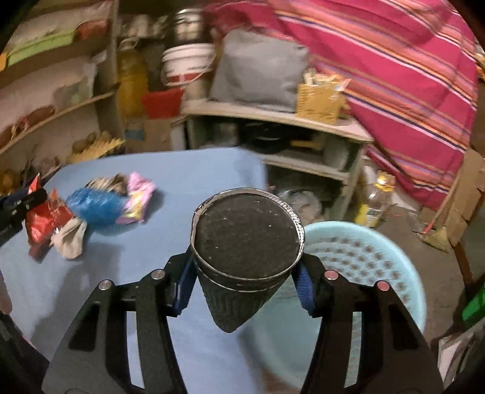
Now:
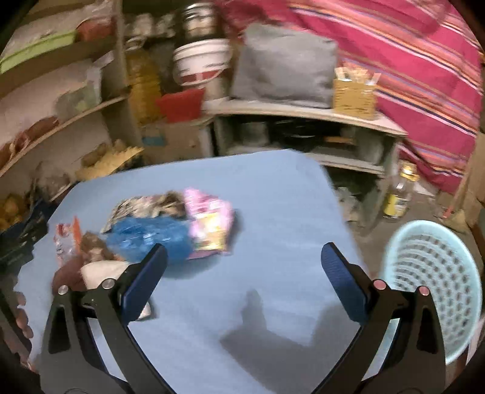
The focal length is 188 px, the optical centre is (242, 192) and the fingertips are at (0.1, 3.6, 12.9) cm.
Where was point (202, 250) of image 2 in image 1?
[126, 217]
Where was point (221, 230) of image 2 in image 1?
[141, 203]
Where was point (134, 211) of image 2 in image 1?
[96, 188]
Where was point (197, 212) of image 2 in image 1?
[132, 190]
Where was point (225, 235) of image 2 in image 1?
[142, 207]
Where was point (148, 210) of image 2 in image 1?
[104, 188]
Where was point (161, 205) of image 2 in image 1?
[113, 184]
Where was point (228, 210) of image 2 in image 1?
[150, 190]
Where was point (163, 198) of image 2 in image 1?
[113, 178]
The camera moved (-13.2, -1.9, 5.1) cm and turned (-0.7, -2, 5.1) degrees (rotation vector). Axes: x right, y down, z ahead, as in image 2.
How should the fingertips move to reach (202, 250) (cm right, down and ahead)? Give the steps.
Same point in image 1: (126, 217)
Lens distortion: too large to triangulate
Estimated depth ≈ 23.2 cm
Right of the camera ≈ -5.1 cm
Down from the camera ≈ 7.5 cm
From the fingertips = (right, down, depth) - fingertips = (-5.1, 7.5, 23.2) - (0.1, 3.6, 12.9) = (-5.2, 3.9, 10.3) cm
Between the fingers? no
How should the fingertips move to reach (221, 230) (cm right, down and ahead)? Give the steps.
Same point in image 1: (141, 203)
Lens distortion: too large to triangulate
Estimated depth ≈ 24.0 cm
Right of the camera = (x - centre x) · depth / focal length = (221 - 242) · 24.0 / 188 = -2.7 cm
Down from the camera = (y - centre y) · depth / focal length = (230 - 192) · 24.0 / 188 = 4.9 cm
From the fingertips = (right, down, depth) - fingertips = (-2.7, 4.9, 24.0) - (0.1, 3.6, 12.9) = (-2.8, 1.3, 11.1) cm
Between the fingers? no
